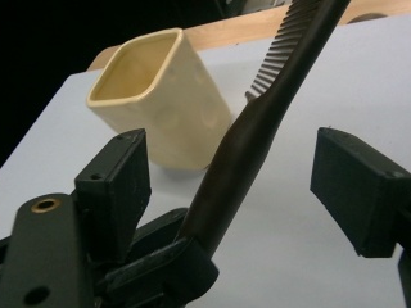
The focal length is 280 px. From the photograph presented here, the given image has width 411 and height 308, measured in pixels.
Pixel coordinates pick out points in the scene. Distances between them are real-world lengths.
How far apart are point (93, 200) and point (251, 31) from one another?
405mm

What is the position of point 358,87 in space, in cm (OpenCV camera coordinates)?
(14.1, -6.1, 25.2)

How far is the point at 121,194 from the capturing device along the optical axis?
79mm

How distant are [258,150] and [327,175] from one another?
2.6cm

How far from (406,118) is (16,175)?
0.545m

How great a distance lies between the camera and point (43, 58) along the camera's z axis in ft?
3.533

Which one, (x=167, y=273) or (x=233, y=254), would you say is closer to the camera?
(x=167, y=273)

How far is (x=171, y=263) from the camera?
102 mm

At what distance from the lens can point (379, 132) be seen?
220 mm

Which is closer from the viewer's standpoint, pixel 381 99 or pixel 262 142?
pixel 262 142

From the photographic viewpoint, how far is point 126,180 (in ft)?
0.275

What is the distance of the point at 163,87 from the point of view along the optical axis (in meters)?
0.206

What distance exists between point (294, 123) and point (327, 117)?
30mm

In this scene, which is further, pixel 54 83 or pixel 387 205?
pixel 54 83

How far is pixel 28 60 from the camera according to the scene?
40.52 inches

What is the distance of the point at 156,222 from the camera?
0.132 meters

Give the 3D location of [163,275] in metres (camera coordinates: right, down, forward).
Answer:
(-0.015, 0.045, 0.103)
